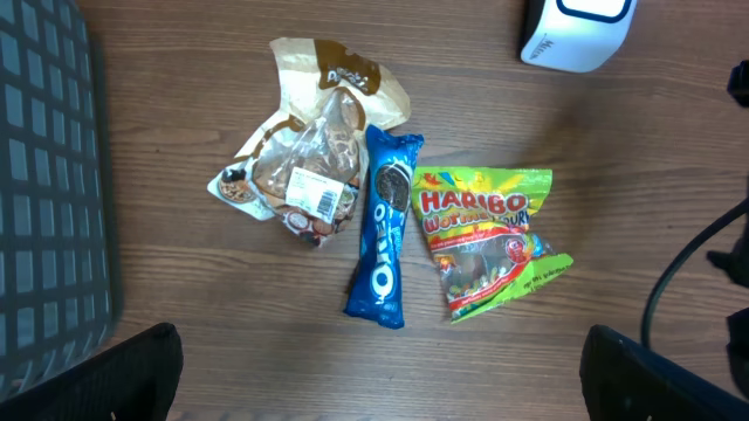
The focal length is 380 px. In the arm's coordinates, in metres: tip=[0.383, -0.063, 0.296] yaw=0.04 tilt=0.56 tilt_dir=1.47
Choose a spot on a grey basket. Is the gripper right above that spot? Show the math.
Grey basket: at (61, 305)
Going straight down, the gripper lands at: (348, 271)
Offset right in the picture: about -0.210 m
Offset up in the picture: about -0.020 m
Picture right, in the arm's axes = (cos(yaw), sin(yaw)) = (cos(0.04), sin(0.04)) = (0.999, 0.040)
Picture up, in the arm's axes = (-sin(yaw), cos(yaw)) = (-0.040, 0.999)
Move = offset right * picture right + offset up * picture up = -0.210 * (0.999, 0.040) + (-0.020) * (-0.040, 0.999) = (-0.209, -0.028) m
Target = tip + move = (0.383, -0.063) + (-0.209, -0.028) = (0.174, -0.091) m
Length of the move = sqrt((-0.209)^2 + (-0.028)^2) = 0.211 m
Lined up (within 0.02 m)? 0.211 >= 0.02, so no
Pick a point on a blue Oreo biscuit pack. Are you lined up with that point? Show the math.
Blue Oreo biscuit pack: at (372, 304)
Going straight down, the gripper lands at: (348, 271)
Offset right in the picture: about 0.023 m
Offset up in the picture: about -0.028 m
Picture right, in the arm's axes = (cos(yaw), sin(yaw)) = (cos(0.04), sin(0.04)) = (0.999, 0.040)
Picture up, in the arm's axes = (-sin(yaw), cos(yaw)) = (-0.040, 0.999)
Move = offset right * picture right + offset up * picture up = 0.023 * (0.999, 0.040) + (-0.028) * (-0.040, 0.999) = (0.024, -0.027) m
Target = tip + move = (0.383, -0.063) + (0.024, -0.027) = (0.407, -0.090) m
Length of the move = sqrt(0.024^2 + (-0.027)^2) = 0.036 m
Lined up (within 0.02 m)? 0.036 >= 0.02, so no
